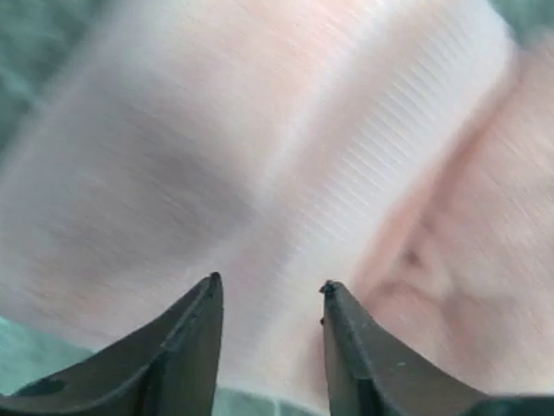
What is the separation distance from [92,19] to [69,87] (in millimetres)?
18

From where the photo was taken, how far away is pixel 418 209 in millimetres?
208

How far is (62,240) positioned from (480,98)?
156mm

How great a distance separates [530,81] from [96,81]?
0.515ft

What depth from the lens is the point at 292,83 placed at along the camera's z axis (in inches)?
6.67

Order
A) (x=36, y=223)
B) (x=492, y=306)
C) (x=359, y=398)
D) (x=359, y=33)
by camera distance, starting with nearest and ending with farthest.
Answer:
1. (x=359, y=398)
2. (x=36, y=223)
3. (x=359, y=33)
4. (x=492, y=306)

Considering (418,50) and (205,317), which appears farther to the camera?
(418,50)

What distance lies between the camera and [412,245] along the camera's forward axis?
0.210m

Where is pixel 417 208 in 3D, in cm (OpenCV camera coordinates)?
(5.5, 0.0, 20.8)

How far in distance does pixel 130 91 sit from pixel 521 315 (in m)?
0.152

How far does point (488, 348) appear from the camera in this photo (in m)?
0.191

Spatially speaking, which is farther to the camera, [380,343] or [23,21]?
[23,21]

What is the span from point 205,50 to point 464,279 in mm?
126

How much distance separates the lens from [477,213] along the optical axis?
0.655 ft

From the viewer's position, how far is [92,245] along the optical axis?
0.509 ft

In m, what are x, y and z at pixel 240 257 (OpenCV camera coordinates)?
(-0.012, 0.017, 0.181)

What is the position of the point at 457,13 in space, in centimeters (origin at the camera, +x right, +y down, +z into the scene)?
(6.4, -6.9, 19.0)

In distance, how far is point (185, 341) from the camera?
98 mm

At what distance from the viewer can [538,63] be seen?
20.5 cm

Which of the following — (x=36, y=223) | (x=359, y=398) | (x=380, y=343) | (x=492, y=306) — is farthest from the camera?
(x=492, y=306)

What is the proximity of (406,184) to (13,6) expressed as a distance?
13.8 cm

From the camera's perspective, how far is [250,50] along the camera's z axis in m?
0.160
